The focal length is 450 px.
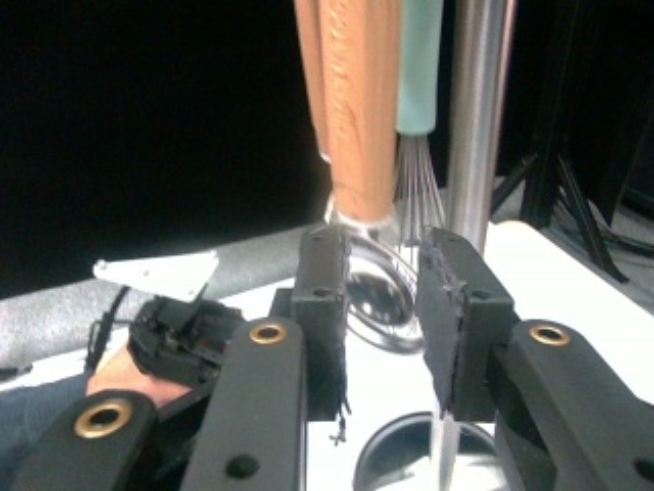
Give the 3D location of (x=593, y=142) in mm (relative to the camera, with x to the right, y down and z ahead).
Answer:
(855, -331, 1392)

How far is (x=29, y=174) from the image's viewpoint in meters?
1.06

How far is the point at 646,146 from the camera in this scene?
1417 millimetres

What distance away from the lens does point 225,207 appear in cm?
128.8

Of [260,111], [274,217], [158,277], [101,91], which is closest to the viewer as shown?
[158,277]

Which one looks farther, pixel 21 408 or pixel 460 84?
pixel 21 408

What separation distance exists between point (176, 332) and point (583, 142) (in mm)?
1486

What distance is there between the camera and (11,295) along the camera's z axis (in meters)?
1.24

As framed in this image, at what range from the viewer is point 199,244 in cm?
133.2

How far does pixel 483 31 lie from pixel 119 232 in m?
1.24

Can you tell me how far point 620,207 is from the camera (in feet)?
5.32

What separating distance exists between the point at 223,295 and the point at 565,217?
3.981ft

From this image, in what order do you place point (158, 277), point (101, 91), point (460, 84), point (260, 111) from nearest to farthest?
point (460, 84) → point (158, 277) → point (101, 91) → point (260, 111)

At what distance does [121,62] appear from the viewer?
0.98 m

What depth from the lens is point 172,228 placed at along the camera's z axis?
1.27 meters

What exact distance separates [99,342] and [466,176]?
1.264ft

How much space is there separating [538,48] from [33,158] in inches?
54.14

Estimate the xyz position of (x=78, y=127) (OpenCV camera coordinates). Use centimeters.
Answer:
(-57.3, -27.2, 103.5)

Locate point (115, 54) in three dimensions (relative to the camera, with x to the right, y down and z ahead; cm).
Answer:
(-45.8, -41.5, 96.9)

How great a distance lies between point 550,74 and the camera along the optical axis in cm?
128.9

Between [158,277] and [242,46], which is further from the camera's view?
[242,46]

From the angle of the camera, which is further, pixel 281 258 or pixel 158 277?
pixel 281 258

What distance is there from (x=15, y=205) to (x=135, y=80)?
0.43 m
